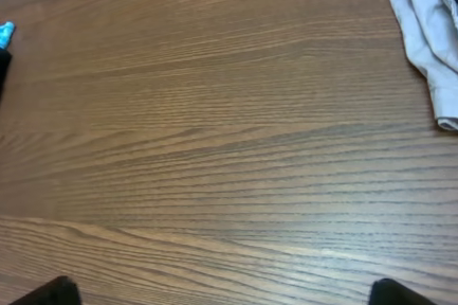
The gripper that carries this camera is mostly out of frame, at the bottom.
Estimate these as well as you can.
Depth aside, aligning with the cloth @ (x=443, y=32) needs a move of 193 millimeters right and 57 millimeters up.
Looking down the gripper's axis, the fingertips are behind the cloth @ (x=443, y=32) by 254 millimeters.
